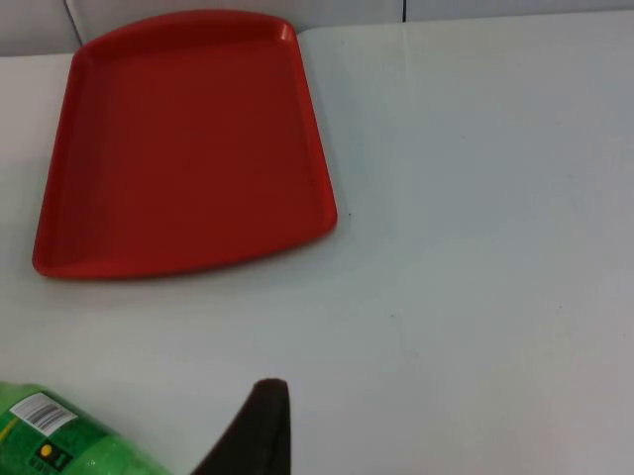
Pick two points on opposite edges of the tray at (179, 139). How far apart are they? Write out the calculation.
True span: about 25.7 cm
Opposite edges: (50, 162), (316, 122)
Span in the image = sqrt((316 - 50)^2 + (162 - 122)^2) = 269 px
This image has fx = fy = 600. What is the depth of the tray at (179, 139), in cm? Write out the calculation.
Depth = focal length * true span / span in the image = 600 * 25.7 / 269 = 57.3 cm
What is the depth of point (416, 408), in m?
0.409
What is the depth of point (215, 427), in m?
0.410
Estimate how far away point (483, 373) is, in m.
0.422
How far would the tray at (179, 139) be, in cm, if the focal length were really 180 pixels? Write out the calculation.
Depth = focal length * true span / span in the image = 180 * 25.7 / 269 = 17.2 cm
